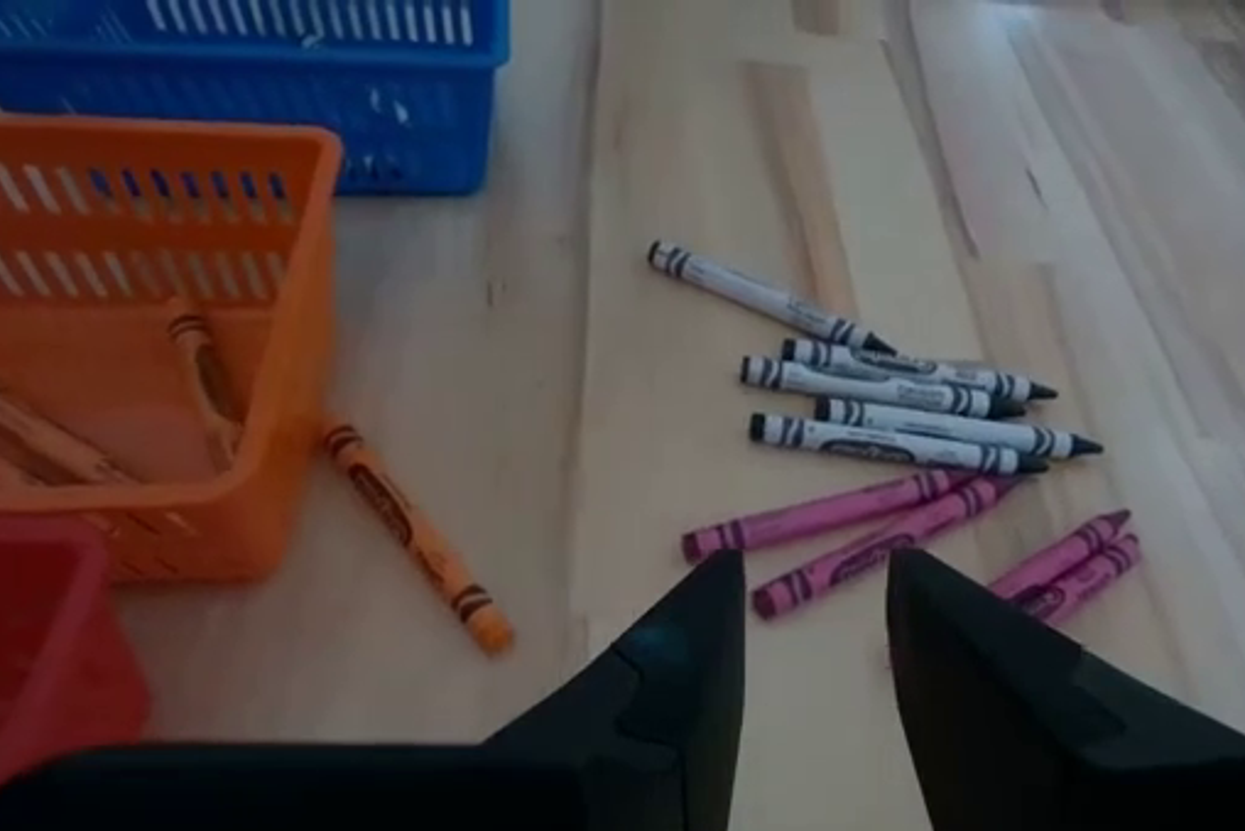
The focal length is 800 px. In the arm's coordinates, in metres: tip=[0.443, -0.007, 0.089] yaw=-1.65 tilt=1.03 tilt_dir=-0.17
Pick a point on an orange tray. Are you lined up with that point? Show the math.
Orange tray: pixel (113, 344)
Where the gripper would land, going straight down: (722, 775)
Error right in the picture ≈ -0.175 m
Error up in the picture ≈ 0.107 m
Picture right, in the arm's axes = (cos(yaw), sin(yaw)) = (cos(-1.65), sin(-1.65)) = (-0.079, -0.997)
Picture up, in the arm's axes = (-sin(yaw), cos(yaw)) = (0.997, -0.079)
Move = error right × picture right + error up × picture up = -0.175 × (-0.079, -0.997) + 0.107 × (0.997, -0.079) = (0.121, 0.166) m
New position = tip + move = (0.443, -0.007) + (0.121, 0.166) = (0.564, 0.159) m
Length of the move = √(0.121² + 0.166²) = 0.205 m
Lined up (within 0.02 m)? 0.205 ≥ 0.02, so no
